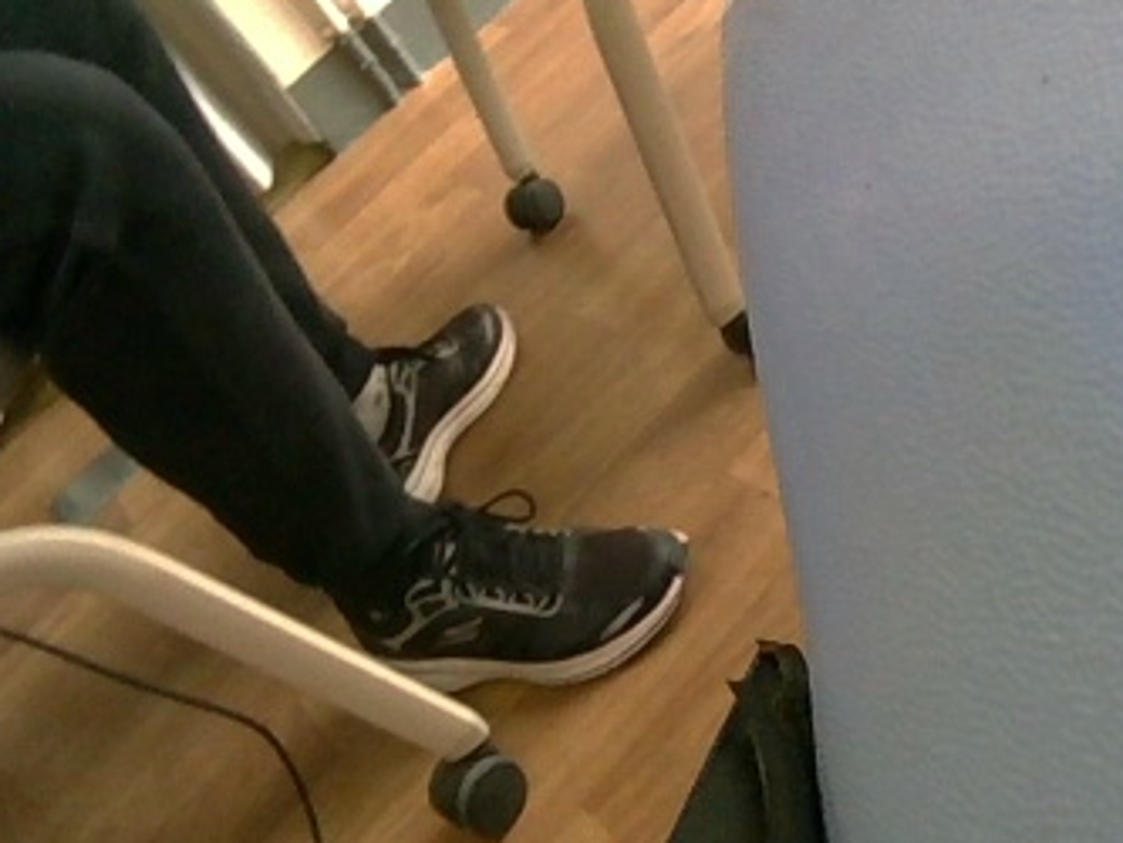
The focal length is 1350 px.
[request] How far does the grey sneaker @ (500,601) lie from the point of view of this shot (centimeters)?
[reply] 89.9cm
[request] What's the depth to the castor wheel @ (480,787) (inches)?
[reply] 33.5in
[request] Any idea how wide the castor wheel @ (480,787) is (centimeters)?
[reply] 5.8cm
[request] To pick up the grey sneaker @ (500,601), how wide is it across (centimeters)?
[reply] 10.5cm
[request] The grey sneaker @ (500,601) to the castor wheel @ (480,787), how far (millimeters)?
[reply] 120mm
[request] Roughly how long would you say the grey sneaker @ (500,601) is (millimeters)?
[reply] 177mm
